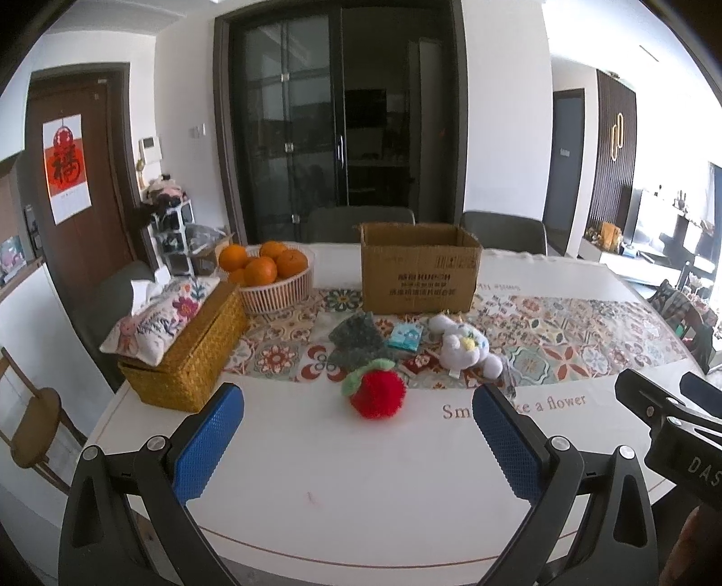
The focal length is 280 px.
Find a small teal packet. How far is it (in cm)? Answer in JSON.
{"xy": [406, 336], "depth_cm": 47.2}
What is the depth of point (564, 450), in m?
0.058
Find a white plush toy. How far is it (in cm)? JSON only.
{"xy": [464, 347], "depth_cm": 39.9}
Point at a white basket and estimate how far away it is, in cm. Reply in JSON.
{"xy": [289, 292], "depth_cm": 57.9}
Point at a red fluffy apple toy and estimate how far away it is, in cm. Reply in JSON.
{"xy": [376, 394], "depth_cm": 34.7}
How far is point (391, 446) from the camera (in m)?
0.329
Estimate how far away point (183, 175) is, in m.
1.549
